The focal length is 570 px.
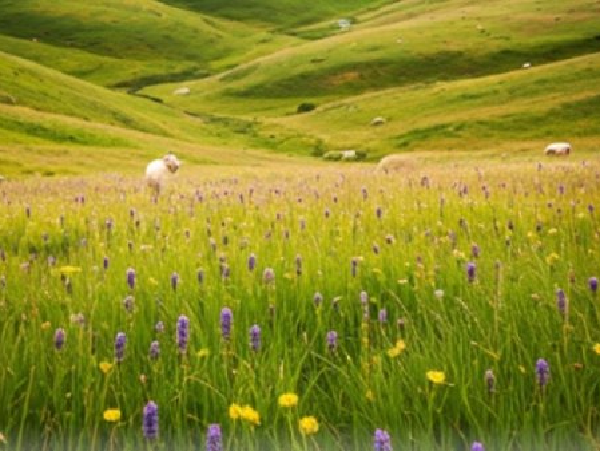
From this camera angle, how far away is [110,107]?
248 ft

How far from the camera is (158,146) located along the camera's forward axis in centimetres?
5775

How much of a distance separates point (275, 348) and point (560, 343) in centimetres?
144

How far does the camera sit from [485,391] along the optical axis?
8.27ft

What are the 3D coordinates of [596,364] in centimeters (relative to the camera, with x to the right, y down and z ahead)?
(140, 65, 269)

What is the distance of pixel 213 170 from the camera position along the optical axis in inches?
1749

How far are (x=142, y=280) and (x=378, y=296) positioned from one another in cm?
170

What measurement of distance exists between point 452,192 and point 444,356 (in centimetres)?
758

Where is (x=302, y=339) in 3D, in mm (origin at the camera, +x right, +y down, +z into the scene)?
(16, 682, 3399)

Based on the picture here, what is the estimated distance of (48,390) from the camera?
2.67 m

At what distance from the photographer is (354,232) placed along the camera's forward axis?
5963 mm

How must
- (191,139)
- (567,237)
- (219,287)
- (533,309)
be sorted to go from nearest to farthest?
(533,309), (219,287), (567,237), (191,139)

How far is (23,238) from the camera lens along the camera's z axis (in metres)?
6.41

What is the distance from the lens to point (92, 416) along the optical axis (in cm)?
255

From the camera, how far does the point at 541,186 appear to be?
34.2 feet

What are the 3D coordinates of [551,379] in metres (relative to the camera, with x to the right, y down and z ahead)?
(1.14, 0.70, 2.59)

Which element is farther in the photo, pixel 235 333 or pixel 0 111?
pixel 0 111

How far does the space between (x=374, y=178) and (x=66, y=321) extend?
13499mm

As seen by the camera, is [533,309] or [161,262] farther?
[161,262]

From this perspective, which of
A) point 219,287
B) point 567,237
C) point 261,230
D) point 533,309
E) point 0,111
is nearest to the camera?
point 533,309

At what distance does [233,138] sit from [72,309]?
77.6 metres

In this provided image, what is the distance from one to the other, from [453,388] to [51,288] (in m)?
2.80

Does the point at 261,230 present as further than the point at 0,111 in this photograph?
No
